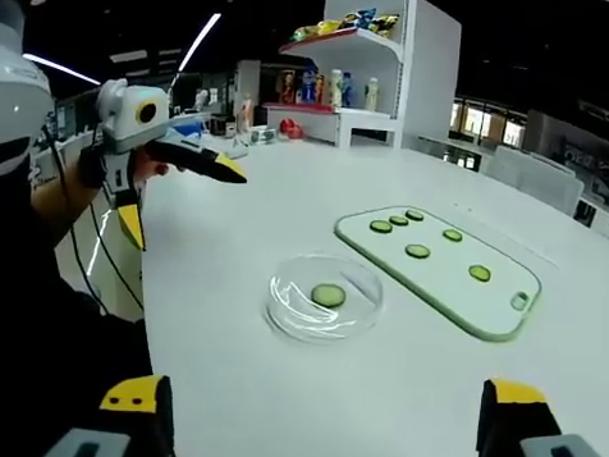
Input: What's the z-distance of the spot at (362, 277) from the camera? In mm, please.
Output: ~287 millimetres.
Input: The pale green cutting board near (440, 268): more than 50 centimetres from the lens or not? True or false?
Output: False.
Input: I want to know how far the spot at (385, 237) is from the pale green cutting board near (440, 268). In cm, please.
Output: ~9.1 centimetres.
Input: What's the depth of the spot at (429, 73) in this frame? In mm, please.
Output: ~2495 millimetres.
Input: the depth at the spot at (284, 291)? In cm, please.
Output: ~26.3 centimetres.
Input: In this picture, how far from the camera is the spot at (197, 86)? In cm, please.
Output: ~554.7 centimetres.
